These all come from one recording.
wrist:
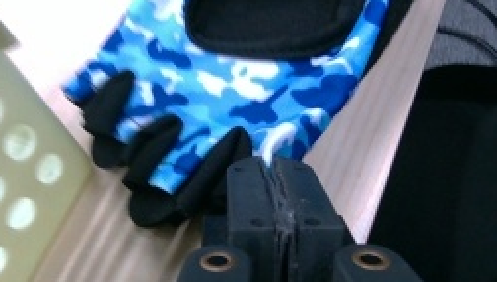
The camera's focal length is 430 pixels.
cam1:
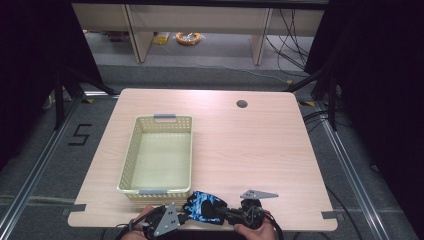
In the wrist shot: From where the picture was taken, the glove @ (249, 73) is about 13.1 centimetres away.
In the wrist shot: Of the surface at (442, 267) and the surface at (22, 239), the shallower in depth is the surface at (22, 239).
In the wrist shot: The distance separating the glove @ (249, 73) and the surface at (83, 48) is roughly 9.1 centimetres.
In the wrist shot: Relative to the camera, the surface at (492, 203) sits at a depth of 22.8 centimetres.
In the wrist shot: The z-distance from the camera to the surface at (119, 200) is 14.3 centimetres.
